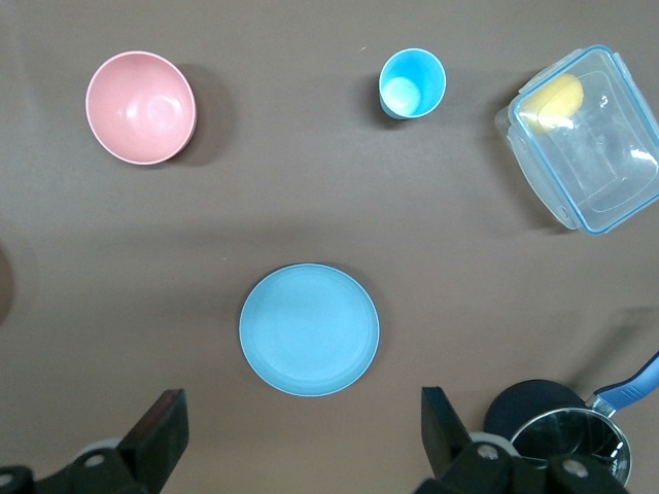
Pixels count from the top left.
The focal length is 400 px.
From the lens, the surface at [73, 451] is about six hundred twenty-one millimetres away.
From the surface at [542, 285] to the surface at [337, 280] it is two hundred ninety-eight millimetres.
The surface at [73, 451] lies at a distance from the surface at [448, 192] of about six hundred ninety-eight millimetres.
